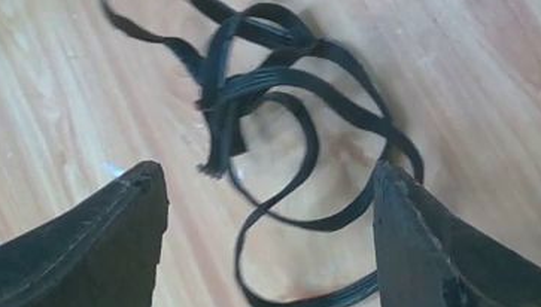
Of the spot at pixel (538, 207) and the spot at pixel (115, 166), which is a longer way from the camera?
spot at pixel (115, 166)
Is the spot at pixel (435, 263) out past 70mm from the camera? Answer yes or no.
Yes
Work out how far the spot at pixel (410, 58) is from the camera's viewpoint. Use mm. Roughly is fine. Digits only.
186
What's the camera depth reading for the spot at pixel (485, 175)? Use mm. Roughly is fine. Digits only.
178
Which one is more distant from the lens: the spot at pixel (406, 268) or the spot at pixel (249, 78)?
spot at pixel (249, 78)
